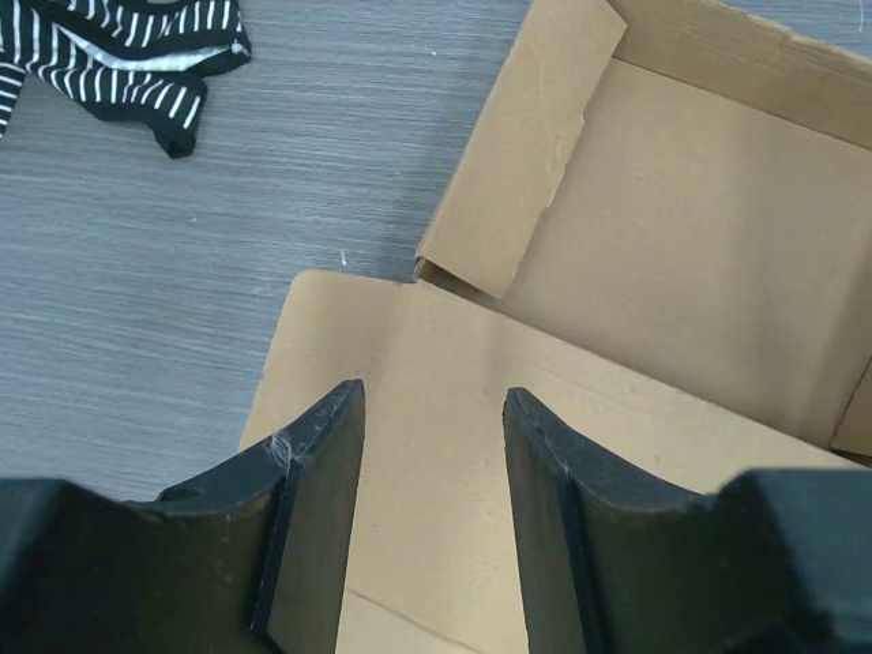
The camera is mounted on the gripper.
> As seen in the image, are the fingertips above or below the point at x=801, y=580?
Above.
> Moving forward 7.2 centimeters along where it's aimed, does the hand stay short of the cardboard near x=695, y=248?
Yep.
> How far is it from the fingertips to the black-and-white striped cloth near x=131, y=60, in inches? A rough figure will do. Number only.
13
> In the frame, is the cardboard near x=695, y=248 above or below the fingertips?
Above.
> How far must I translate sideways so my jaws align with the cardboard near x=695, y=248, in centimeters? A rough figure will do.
right 16
